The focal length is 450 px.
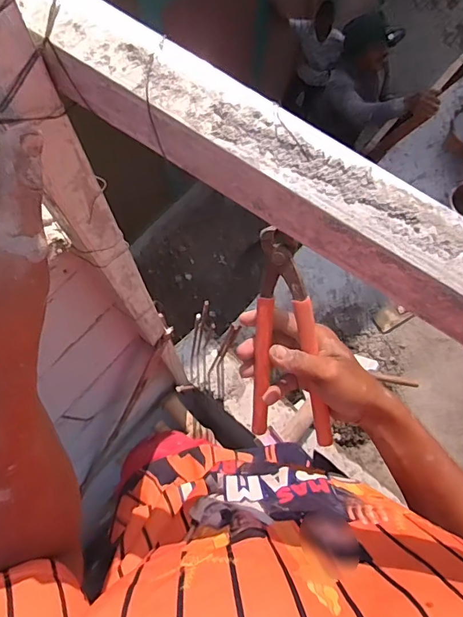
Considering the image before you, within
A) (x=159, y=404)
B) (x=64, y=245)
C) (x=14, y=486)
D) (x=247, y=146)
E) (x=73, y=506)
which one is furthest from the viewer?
(x=159, y=404)

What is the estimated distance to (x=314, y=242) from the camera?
219mm

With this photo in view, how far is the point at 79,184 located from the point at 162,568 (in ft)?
0.84

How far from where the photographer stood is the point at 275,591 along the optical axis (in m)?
0.24

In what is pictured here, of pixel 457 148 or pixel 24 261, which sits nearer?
pixel 24 261

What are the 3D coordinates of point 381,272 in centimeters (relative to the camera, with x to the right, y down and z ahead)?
(6.9, -1.7, 20.7)

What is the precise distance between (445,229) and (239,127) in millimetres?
100

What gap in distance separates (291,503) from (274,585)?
13.1 centimetres

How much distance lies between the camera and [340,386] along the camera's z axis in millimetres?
398

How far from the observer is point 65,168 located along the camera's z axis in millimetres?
282

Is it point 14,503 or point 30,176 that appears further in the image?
point 14,503

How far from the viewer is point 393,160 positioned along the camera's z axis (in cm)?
245.2

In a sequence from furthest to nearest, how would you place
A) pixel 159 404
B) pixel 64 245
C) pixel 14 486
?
pixel 159 404
pixel 64 245
pixel 14 486

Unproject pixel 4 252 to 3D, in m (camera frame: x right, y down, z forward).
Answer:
(-0.104, -0.026, 0.207)

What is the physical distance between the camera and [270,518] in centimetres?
35.5

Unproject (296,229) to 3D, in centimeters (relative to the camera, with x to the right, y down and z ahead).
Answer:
(3.1, -3.8, 21.7)

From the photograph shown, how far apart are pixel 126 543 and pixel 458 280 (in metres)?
0.38

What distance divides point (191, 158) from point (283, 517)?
278 millimetres

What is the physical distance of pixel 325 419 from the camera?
442 millimetres

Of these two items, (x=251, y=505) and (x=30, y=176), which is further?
(x=251, y=505)

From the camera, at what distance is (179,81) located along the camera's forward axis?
207 millimetres

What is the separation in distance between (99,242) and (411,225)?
27.1 cm

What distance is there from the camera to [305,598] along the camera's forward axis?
236 mm
